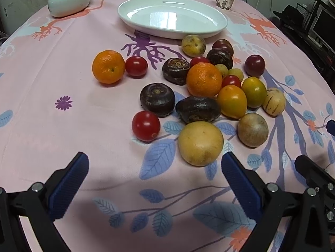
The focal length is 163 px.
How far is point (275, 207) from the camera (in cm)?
4.7
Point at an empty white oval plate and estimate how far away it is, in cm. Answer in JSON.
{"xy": [171, 16], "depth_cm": 36.1}
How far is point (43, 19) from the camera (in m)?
0.378
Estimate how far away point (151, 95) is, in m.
0.186
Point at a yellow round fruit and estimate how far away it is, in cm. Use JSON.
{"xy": [200, 143], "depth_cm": 14.0}
